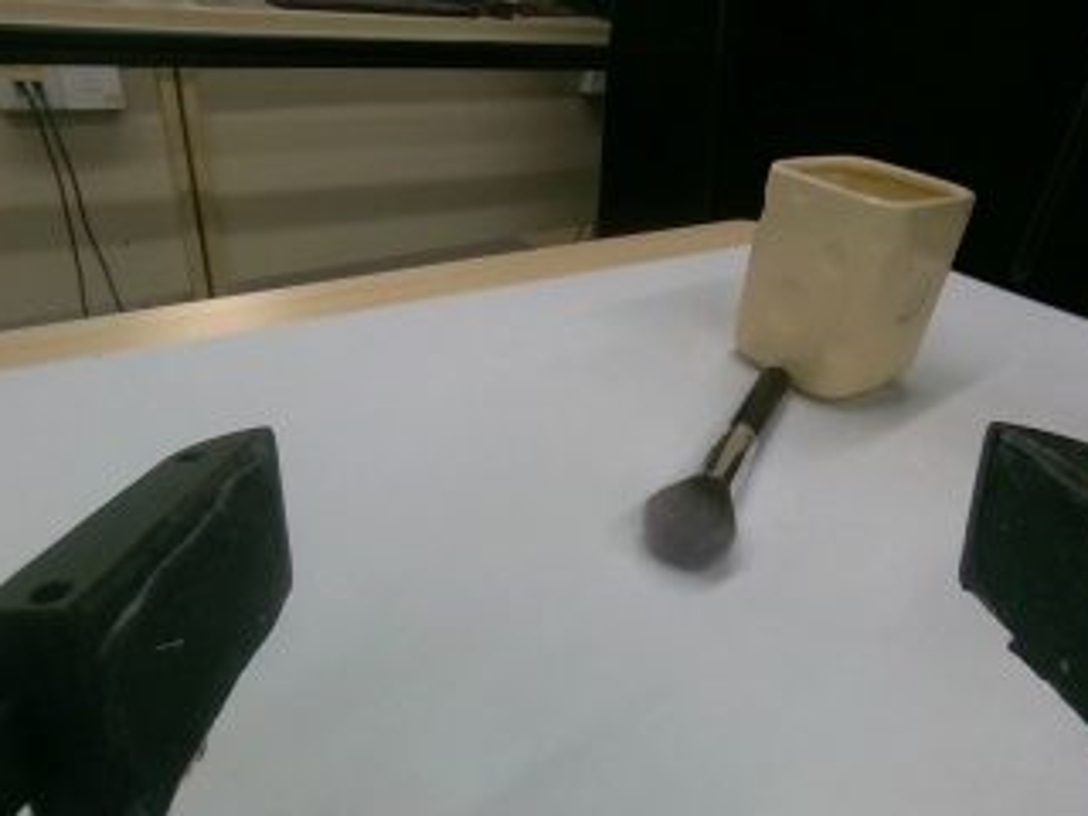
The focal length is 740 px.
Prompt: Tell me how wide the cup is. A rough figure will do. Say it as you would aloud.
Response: Four inches.

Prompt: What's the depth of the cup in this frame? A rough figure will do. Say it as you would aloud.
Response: Thirteen inches.

